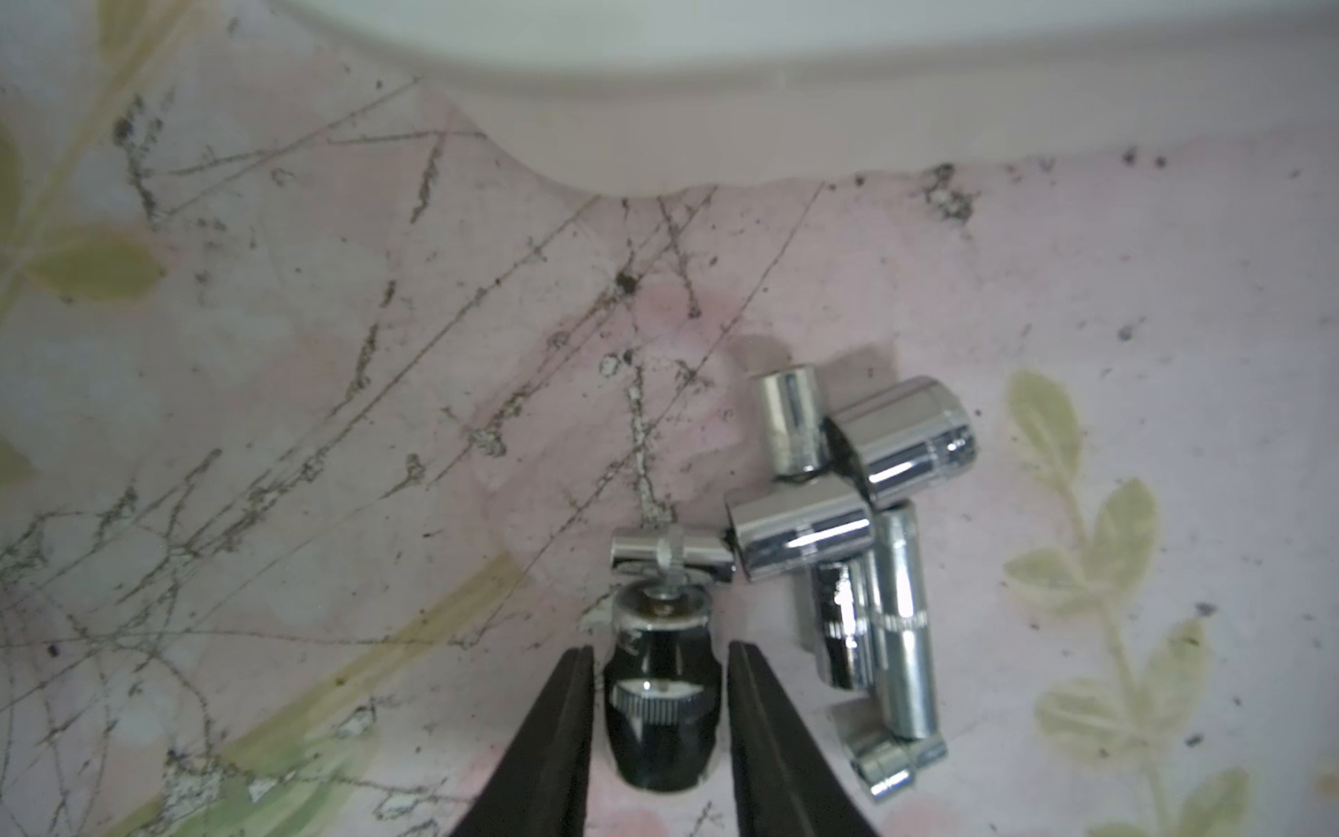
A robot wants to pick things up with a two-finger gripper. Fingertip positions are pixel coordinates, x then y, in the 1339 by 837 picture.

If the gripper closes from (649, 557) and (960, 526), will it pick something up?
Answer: Yes

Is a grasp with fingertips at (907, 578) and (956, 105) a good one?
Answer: No

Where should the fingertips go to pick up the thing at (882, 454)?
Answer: [[759, 676], [943, 350]]

